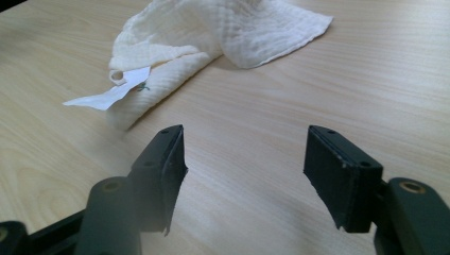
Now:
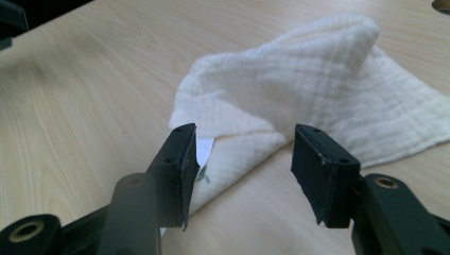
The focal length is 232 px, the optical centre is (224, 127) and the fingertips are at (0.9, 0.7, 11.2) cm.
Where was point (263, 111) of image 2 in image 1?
[188, 41]
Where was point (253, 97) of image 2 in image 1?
[179, 33]
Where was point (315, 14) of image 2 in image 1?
out of view
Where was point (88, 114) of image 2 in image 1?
[28, 85]
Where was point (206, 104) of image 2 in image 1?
[141, 48]
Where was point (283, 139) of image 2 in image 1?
[207, 56]
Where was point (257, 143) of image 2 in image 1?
[186, 60]
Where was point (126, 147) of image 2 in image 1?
[72, 97]
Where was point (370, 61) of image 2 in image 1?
[266, 1]
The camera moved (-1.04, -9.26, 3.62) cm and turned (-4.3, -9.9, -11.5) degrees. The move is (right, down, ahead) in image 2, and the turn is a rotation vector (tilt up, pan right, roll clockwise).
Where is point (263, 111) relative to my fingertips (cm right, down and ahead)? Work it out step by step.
Match in image 1: (188, 41)
Lens distortion: small
With the camera's turn undone = (188, 41) rotated by (4.3, 9.9, 11.5) degrees = (248, 20)
Parallax in y = 20 − 111 = -91 px
Pixels from centre = 20 − 127 = -107 px
Depth = (focal length × move down − pixels from centre × move ahead) ÷ parallax = (232 × (-9.26) − (-107) × 3.62) ÷ (-91) = (-2148.32 − (-387.34)) ÷ (-91) = -1760.98 ÷ (-91) = 19.4 cm
Right of the camera = (x − centre x) × depth ÷ focal length = (263 − 224) × 19.4 ÷ 232 = 3.3 cm
Down from the camera = (y − centre y) × depth ÷ focal length = (111 − 127) × 19.4 ÷ 232 = -1.3 cm
Offset = (right, down, depth) − fingertips = (3.3, -1.3, 19.4) − (0.9, 0.7, 11.2) = (2.4, -2.0, 8.2) cm
Between the fingers? no
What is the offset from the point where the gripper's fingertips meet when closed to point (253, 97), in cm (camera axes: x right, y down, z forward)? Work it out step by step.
Match in image 1: (179, 33)
Lens distortion: small
With the camera's turn undone = (179, 33) rotated by (4.3, 9.9, 11.5) degrees = (240, 10)
Parallax in y = 10 − 97 = -87 px
Pixels from centre = 10 − 127 = -117 px
Depth = (focal length × move down − pixels from centre × move ahead) ÷ parallax = (232 × (-9.26) − (-117) × 3.62) ÷ (-87) = (-2148.32 − (-423.54)) ÷ (-87) = -1724.78 ÷ (-87) = 19.8 cm
Right of the camera = (x − centre x) × depth ÷ focal length = (253 − 224) × 19.8 ÷ 232 = 2.5 cm
Down from the camera = (y − centre y) × depth ÷ focal length = (97 − 127) × 19.8 ÷ 232 = -2.6 cm
Offset = (right, down, depth) − fingertips = (2.5, -2.6, 19.8) − (0.9, 0.7, 11.2) = (1.6, -3.3, 8.6) cm
Between the fingers? no
